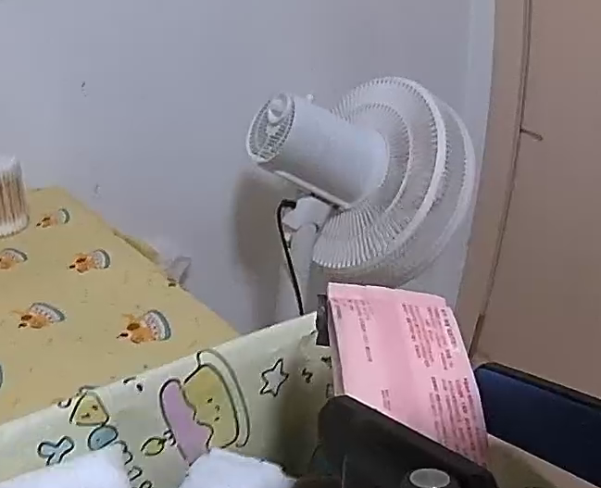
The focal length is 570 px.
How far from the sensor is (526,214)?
1.106 m

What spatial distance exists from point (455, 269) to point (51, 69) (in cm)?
94.5

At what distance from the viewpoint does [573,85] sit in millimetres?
946

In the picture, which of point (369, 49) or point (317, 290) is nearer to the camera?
point (317, 290)

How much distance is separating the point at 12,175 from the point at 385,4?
666 millimetres

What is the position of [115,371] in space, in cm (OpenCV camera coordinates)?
(-11.1, 7.6, 32.3)

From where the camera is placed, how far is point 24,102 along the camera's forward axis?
581 millimetres

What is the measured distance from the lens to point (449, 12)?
991mm

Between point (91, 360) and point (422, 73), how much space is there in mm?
853

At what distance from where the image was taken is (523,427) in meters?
0.133

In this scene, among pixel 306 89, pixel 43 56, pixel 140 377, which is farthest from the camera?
pixel 306 89

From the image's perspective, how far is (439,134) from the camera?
655mm

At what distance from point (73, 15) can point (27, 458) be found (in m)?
0.575

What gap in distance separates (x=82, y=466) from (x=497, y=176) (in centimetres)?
112.1

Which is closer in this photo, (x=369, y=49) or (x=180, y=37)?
(x=180, y=37)

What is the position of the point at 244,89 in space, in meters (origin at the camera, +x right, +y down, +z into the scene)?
(-0.067, -0.216, 0.777)

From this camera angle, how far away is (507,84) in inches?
41.76

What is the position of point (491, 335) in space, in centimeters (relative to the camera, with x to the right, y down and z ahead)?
(44.2, 18.3, 124.6)

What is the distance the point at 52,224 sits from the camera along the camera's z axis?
1.707 feet

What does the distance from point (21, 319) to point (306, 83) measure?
1.959 feet

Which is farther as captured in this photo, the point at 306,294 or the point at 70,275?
the point at 306,294

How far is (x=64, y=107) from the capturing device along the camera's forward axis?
61.5 centimetres

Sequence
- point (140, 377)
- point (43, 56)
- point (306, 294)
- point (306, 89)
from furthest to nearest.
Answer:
point (306, 89) → point (306, 294) → point (43, 56) → point (140, 377)
